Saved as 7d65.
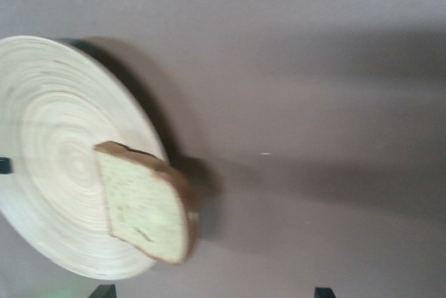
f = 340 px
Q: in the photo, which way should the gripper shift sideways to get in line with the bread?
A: left
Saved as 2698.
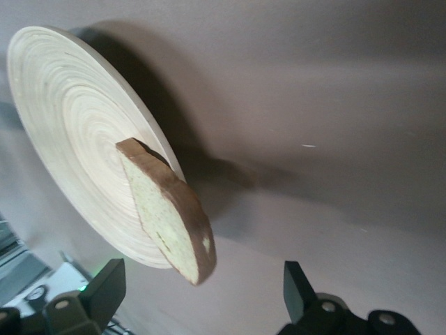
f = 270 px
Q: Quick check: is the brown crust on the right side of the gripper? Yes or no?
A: no
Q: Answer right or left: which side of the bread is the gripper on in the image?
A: right
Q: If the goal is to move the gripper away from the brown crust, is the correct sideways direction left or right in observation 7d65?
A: right
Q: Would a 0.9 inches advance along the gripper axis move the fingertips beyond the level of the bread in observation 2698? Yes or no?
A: no
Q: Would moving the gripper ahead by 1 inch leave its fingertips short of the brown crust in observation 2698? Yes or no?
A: yes
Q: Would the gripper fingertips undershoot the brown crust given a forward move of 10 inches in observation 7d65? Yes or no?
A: no
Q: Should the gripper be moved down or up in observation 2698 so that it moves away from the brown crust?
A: down
